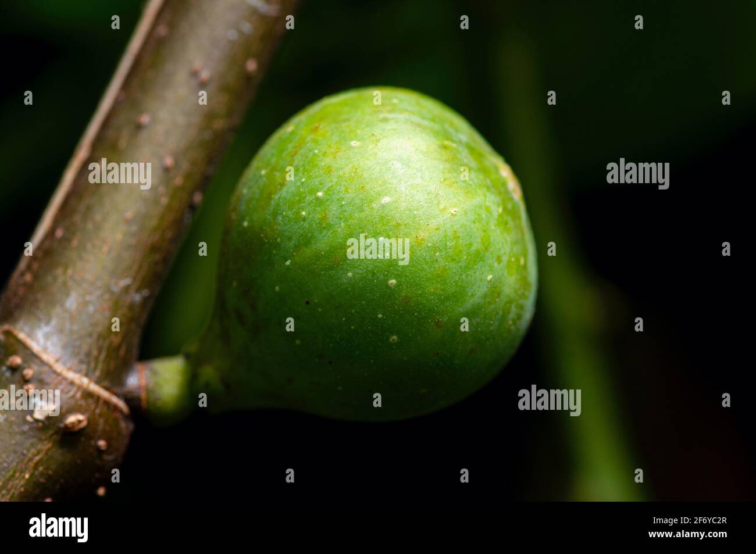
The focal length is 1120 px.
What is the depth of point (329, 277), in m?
0.106
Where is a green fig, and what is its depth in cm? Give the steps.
Pixel: (369, 266)
Opposite edges: (227, 408), (487, 145)
Size in pixels = sqrt((487 - 227)**2 + (408 - 145)**2) = 370 px
Real size ~ 3.6 cm
Distance = focal length * real size / size in pixels = 1120 * 3.6 / 370 = 10.9 cm
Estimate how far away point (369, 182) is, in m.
0.106
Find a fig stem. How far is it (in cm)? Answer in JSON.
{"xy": [160, 389], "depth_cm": 11.5}
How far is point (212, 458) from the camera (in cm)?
15.3
